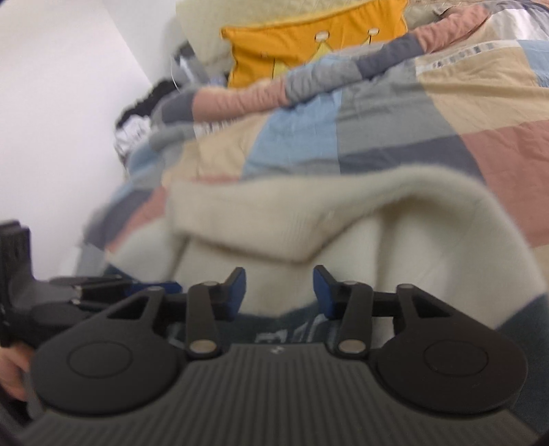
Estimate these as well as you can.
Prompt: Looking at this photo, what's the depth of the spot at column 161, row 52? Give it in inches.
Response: As far as I can tell, the spot at column 161, row 52 is 45.9 inches from the camera.

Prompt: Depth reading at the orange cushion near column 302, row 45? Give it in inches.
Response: The estimated depth of the orange cushion near column 302, row 45 from the camera is 27.9 inches.

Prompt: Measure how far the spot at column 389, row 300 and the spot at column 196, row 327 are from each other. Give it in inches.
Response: The Euclidean distance from the spot at column 389, row 300 to the spot at column 196, row 327 measures 2.7 inches.

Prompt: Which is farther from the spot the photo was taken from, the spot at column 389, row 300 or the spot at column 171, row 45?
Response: Of the two, the spot at column 389, row 300 and the spot at column 171, row 45, the farther is the spot at column 171, row 45.

